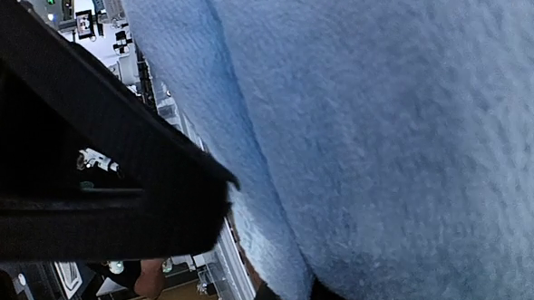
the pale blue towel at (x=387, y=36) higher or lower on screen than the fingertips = Higher.
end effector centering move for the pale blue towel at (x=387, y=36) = Right by 1.5 cm / up by 7.7 cm.
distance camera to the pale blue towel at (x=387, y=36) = 5.2 cm.
